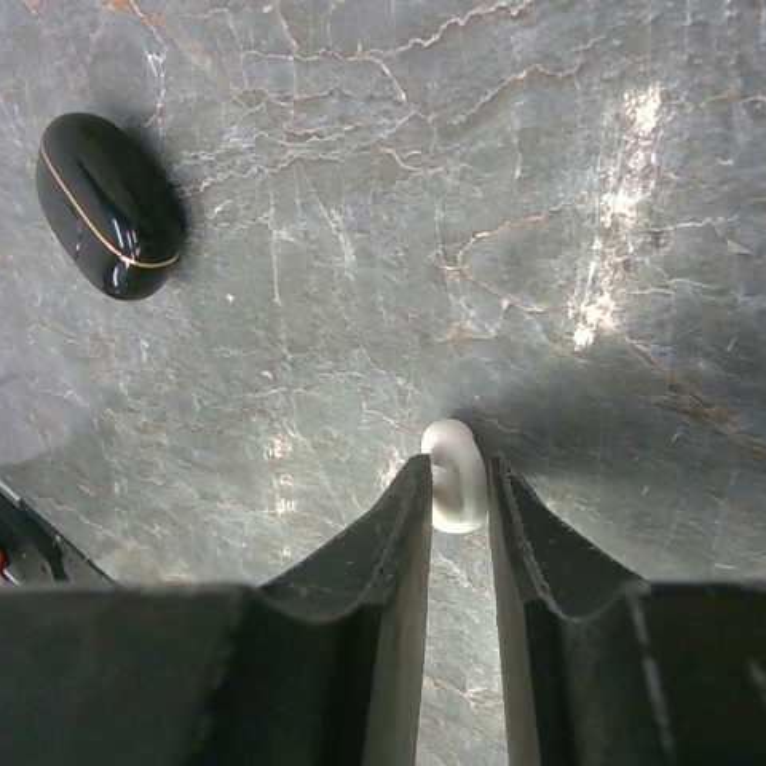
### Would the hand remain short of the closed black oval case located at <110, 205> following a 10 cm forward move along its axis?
No

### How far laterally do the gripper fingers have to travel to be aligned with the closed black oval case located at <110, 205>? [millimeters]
100 mm to the left, roughly.

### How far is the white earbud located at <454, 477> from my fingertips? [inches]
The fingertips are 0.2 in from the white earbud located at <454, 477>.

